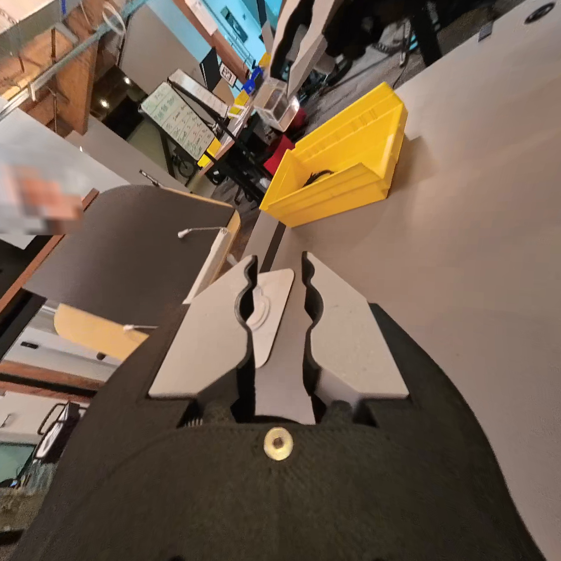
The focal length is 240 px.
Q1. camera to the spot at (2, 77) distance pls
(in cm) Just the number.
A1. 264.8

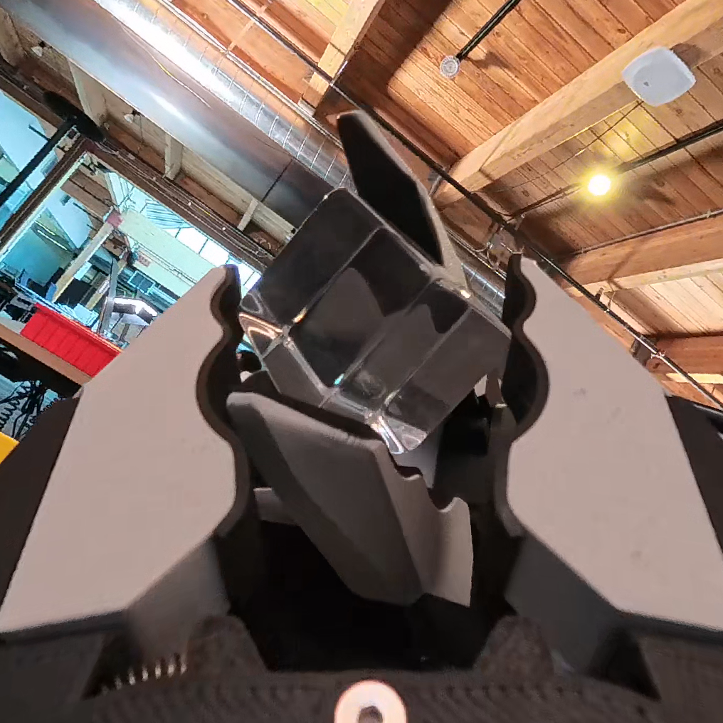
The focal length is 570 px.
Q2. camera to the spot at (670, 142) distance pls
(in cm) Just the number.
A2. 319.7

